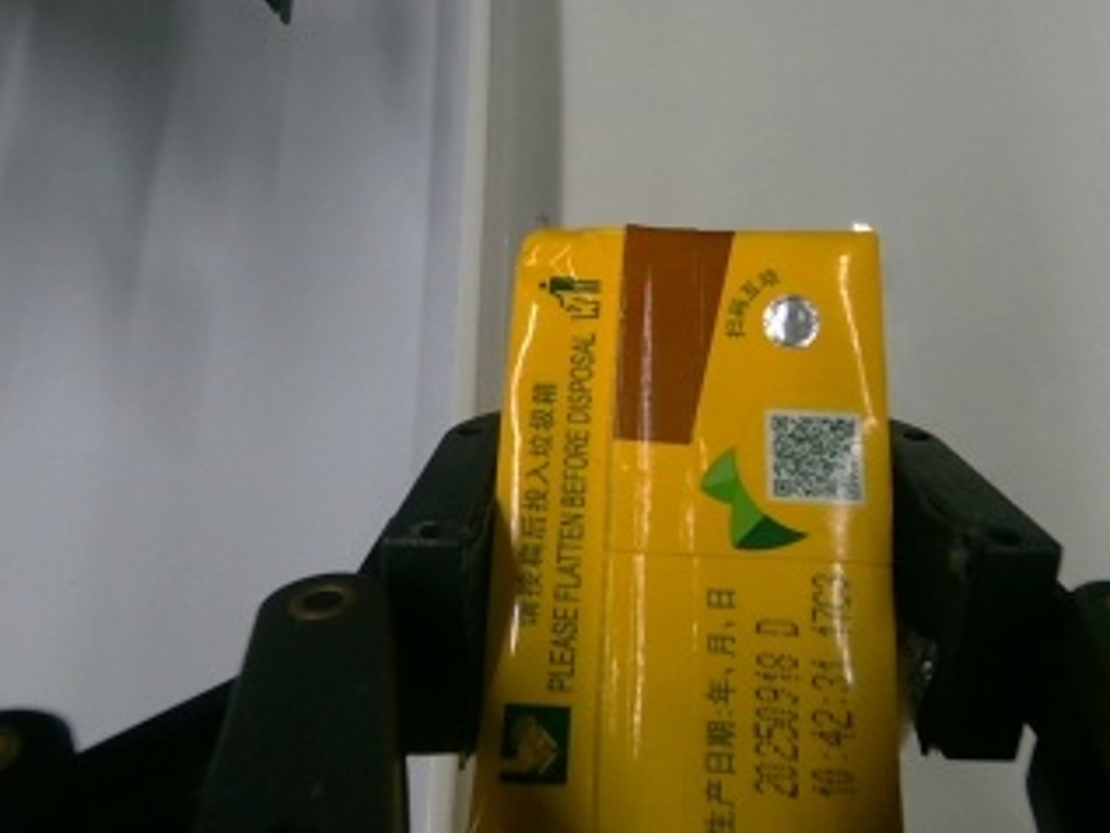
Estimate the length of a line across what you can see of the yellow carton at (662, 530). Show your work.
Real size ≈ 3.7 cm
Edges: (502, 530), (887, 530)
Size in the image = 887 − 502 = 385 px
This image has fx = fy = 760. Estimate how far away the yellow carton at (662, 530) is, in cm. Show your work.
Distance = focal length × real size / size in the image = 760 × 3.7 / 385 = 7.3 cm
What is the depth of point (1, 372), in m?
0.189
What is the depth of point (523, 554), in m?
0.073
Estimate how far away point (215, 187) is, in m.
0.203
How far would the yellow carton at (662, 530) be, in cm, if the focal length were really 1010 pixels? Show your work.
Distance = focal length × real size / size in the image = 1010 × 3.7 / 385 = 9.7 cm
